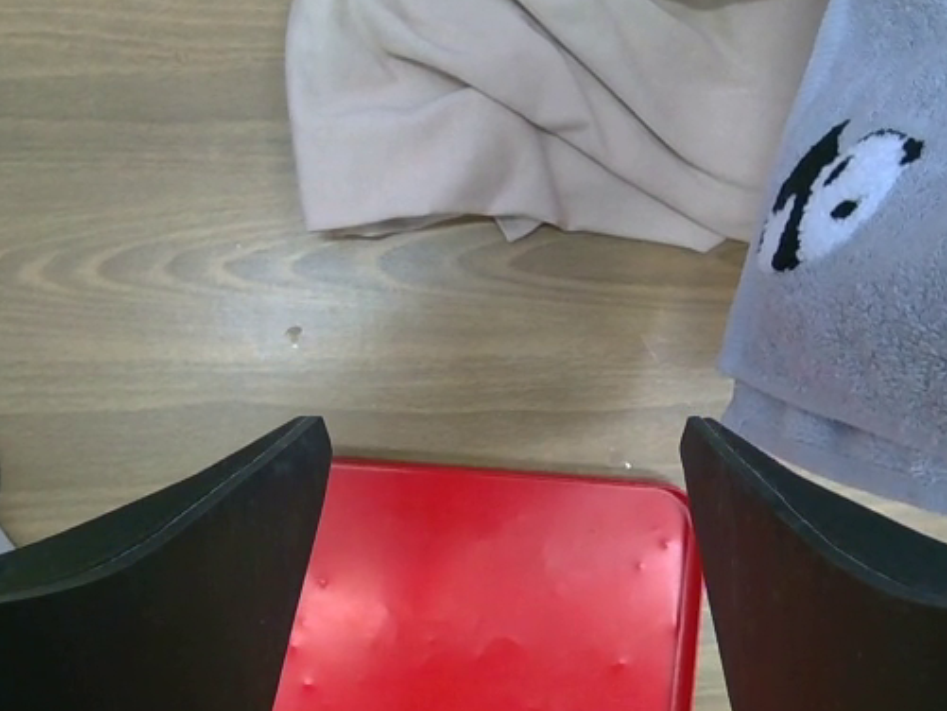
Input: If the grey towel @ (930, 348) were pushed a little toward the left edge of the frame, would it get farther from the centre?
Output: no
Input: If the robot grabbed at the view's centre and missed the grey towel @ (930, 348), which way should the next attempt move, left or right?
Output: right
